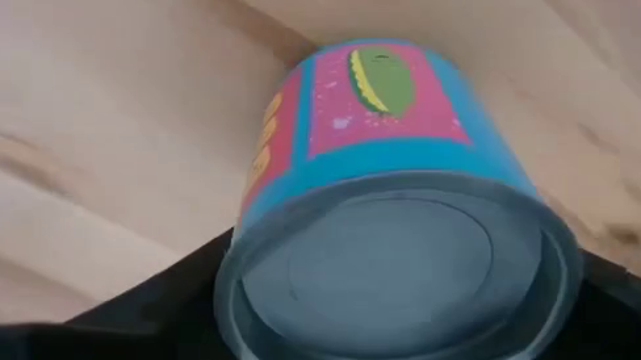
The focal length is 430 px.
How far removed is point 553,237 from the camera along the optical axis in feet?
0.217

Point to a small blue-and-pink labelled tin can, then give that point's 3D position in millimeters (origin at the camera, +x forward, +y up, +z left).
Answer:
(394,231), at (77, -9, -14)

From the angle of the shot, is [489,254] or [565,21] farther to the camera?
[565,21]

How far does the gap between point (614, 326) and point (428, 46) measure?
0.252 feet

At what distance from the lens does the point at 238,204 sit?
0.146 m

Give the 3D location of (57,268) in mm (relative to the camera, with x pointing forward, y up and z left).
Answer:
(171, -34, 101)

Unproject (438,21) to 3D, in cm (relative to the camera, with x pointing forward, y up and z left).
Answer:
(10.7, 4.1, -3.1)

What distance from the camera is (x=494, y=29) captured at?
0.107 metres

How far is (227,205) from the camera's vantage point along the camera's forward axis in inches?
5.79

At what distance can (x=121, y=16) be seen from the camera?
4.39 inches

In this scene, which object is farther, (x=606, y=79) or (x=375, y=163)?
(x=606, y=79)

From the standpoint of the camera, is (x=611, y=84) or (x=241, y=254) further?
(x=611, y=84)

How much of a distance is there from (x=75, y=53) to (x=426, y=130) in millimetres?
101

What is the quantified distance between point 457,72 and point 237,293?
2.94 inches

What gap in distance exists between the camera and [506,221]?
7.5 cm

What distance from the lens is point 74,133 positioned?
13.4 cm

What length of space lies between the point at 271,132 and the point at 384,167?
3.4 cm

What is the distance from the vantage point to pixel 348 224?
7.6 centimetres
